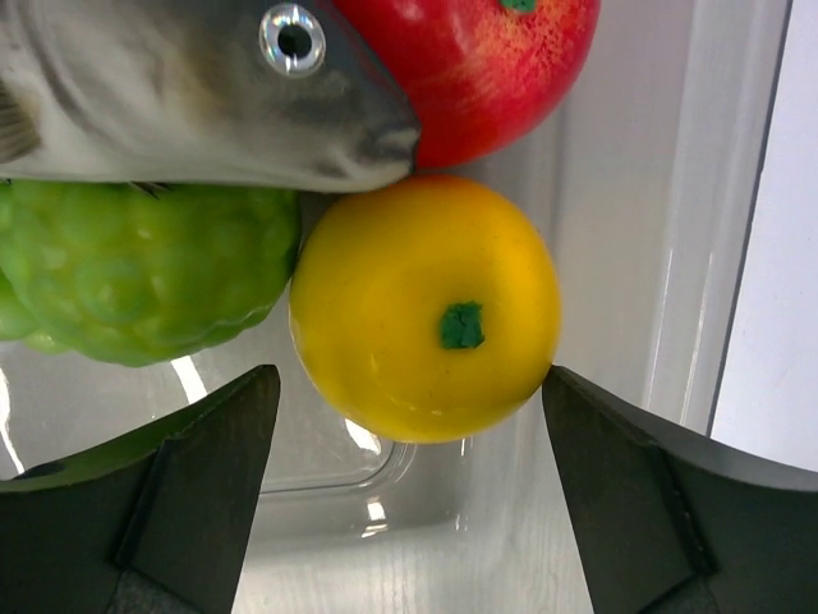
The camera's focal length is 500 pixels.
1. If you cropped inward from the right edge of this photo, which would be cut off first, the yellow fruit at (418,267) or the grey fish?
[a] the yellow fruit
[b] the grey fish
[a]
2. Wedging a spacer between the yellow fruit at (418,267) and the grey fish, should it be placed just left or right of the yellow fruit at (418,267) in the image?
[a] left
[b] right
[a]
3. Which direction should the yellow fruit at (418,267) be pushed, toward the camera or away from the camera, so it ends up the same distance from the lens as the grey fish?
[a] away from the camera
[b] toward the camera
[b]
